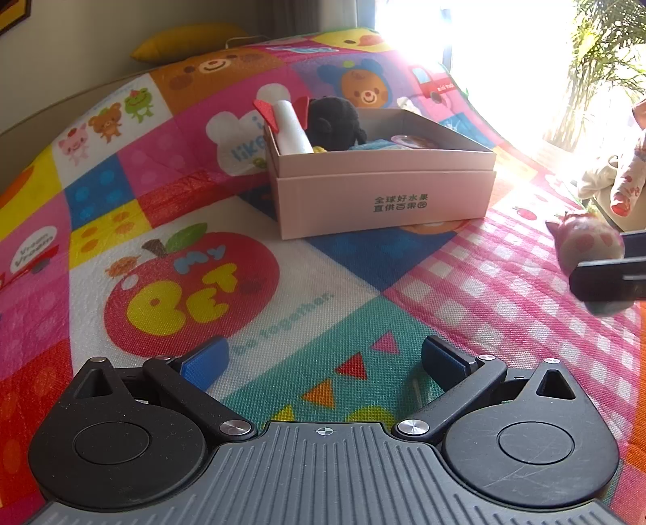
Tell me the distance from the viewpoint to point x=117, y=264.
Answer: 21.3cm.
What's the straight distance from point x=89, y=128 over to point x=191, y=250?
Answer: 31.7cm.
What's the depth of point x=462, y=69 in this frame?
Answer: 200.6cm.
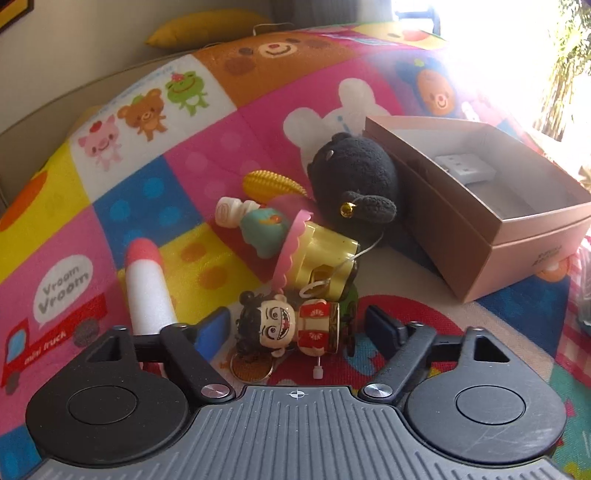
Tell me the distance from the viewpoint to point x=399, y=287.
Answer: 17.7cm.
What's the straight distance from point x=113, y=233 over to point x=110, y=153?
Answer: 9.4cm.
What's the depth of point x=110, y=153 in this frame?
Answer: 24.2cm.
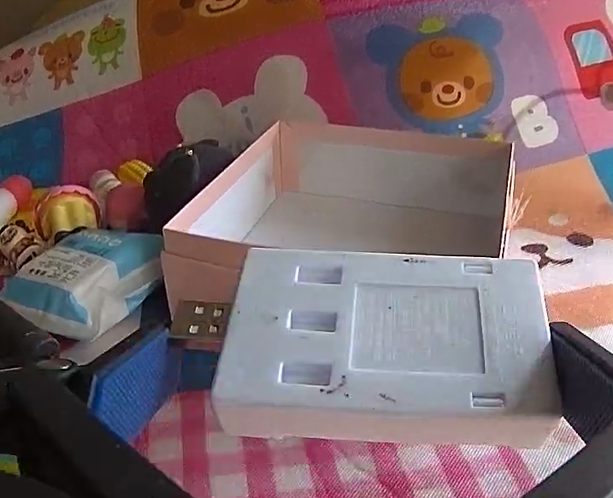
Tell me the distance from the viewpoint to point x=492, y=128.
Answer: 54.9cm.
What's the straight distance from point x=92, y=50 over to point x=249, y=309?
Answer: 58.5cm.
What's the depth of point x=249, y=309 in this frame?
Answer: 13.6cm.
